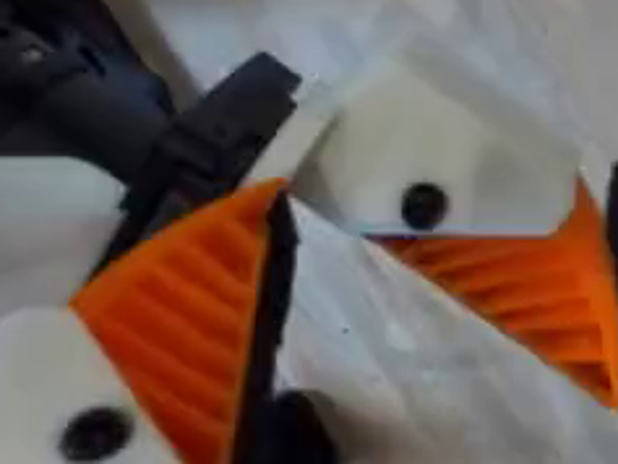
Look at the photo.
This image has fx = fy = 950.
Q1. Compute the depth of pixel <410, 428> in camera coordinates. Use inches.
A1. 17.7 inches

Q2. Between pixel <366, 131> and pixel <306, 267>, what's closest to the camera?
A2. pixel <366, 131>

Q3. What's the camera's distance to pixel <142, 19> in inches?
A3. 16.3 inches

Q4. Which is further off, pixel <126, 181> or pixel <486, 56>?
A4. pixel <486, 56>

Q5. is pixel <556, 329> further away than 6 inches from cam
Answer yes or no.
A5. yes

